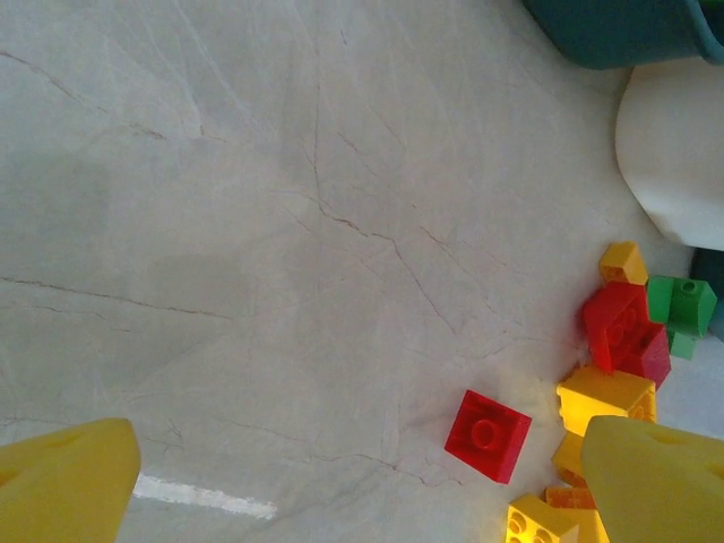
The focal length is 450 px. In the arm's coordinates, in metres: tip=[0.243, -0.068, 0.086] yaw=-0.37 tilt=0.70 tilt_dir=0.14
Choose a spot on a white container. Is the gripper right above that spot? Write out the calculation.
White container: at (670, 127)
Where the gripper would land: (233, 356)
Error right in the picture: about 0.221 m
Error up in the picture: about 0.090 m
Picture right, in the arm's axes = (cos(yaw), sin(yaw)) = (cos(-0.37), sin(-0.37)) = (0.932, -0.362)
Picture up, in the arm's axes = (-sin(yaw), cos(yaw)) = (0.362, 0.932)
Move = error right * picture right + error up * picture up = 0.221 * (0.932, -0.362) + 0.090 * (0.362, 0.932) = (0.239, 0.004) m
Goal = tip + move = (0.243, -0.068) + (0.239, 0.004) = (0.482, -0.064) m
Length of the move = sqrt(0.239^2 + 0.004^2) = 0.239 m
Lined up (within 0.02 m)? 0.239 >= 0.02, so no
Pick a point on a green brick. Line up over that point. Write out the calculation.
Green brick: at (660, 289)
Where the gripper would land: (233, 356)
Error right in the picture: about 0.286 m
Error up in the picture: about -0.006 m, after correcting for the viewing angle (in raw pixels, the point is above the landing spot)
Picture right, in the arm's axes = (cos(yaw), sin(yaw)) = (cos(-0.37), sin(-0.37)) = (0.932, -0.362)
Picture up, in the arm's axes = (-sin(yaw), cos(yaw)) = (0.362, 0.932)
Move = error right * picture right + error up * picture up = 0.286 * (0.932, -0.362) + (-0.006) * (0.362, 0.932) = (0.264, -0.109) m
Goal = tip + move = (0.243, -0.068) + (0.264, -0.109) = (0.507, -0.177) m
Length of the move = sqrt(0.264^2 + (-0.109)^2) = 0.286 m
Lined up before moving (within 0.02 m)? 0.286 >= 0.02, so no
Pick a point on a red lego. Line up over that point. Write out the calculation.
Red lego: at (489, 432)
Where the gripper would land: (233, 356)
Error right in the picture: about 0.112 m
Error up in the picture: about -0.054 m
Picture right, in the arm's axes = (cos(yaw), sin(yaw)) = (cos(-0.37), sin(-0.37)) = (0.932, -0.362)
Picture up, in the arm's axes = (-sin(yaw), cos(yaw)) = (0.362, 0.932)
Move = error right * picture right + error up * picture up = 0.112 * (0.932, -0.362) + (-0.054) * (0.362, 0.932) = (0.085, -0.091) m
Goal = tip + move = (0.243, -0.068) + (0.085, -0.091) = (0.328, -0.159) m
Length of the move = sqrt(0.085^2 + (-0.091)^2) = 0.125 m
Lined up before moving (within 0.02 m)? 0.125 >= 0.02, so no
